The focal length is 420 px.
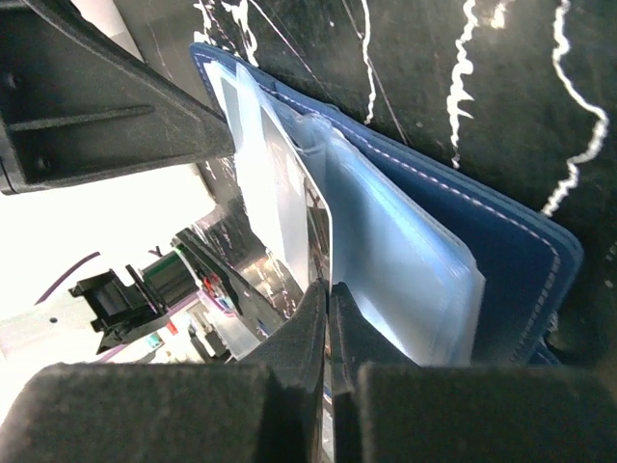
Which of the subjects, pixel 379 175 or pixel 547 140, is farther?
pixel 379 175

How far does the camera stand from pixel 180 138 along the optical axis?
17.7cm

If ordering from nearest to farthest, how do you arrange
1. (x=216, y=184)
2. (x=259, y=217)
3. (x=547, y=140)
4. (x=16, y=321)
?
(x=547, y=140) < (x=259, y=217) < (x=216, y=184) < (x=16, y=321)

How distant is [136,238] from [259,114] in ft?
0.53

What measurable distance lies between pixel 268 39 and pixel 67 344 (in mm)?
417

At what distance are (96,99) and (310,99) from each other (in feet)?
0.30

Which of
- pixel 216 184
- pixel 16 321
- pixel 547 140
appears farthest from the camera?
pixel 16 321

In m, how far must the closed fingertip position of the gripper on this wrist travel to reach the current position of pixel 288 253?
0.03

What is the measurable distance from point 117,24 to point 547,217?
0.24m

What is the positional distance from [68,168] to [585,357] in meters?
0.19

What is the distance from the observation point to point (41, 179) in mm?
164

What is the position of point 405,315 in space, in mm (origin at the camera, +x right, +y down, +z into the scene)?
(29, 25, 121)

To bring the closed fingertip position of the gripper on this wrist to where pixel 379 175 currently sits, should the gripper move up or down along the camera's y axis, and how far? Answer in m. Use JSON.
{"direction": "up", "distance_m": 0.035}

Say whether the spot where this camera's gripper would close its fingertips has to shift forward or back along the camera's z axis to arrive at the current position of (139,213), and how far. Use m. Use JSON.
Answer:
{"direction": "forward", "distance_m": 0.120}

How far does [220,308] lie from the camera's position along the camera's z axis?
62.9cm

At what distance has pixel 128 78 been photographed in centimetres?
16.4

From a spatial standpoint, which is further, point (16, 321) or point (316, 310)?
point (16, 321)

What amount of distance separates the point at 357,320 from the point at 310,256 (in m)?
0.05

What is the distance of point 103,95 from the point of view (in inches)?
6.48

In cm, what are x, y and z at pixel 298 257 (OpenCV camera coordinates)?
(-0.4, 1.0, 16.6)

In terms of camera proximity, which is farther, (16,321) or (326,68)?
(16,321)

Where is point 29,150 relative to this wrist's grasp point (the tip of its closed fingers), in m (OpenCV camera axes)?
(-0.110, -0.050, 0.011)

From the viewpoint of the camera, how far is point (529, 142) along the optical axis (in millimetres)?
77

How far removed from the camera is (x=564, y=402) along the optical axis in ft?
0.10

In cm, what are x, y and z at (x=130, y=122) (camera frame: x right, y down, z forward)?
(-7.1, -4.4, 17.1)

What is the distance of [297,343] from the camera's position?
0.09 m

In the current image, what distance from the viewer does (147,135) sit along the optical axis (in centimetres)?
17.4
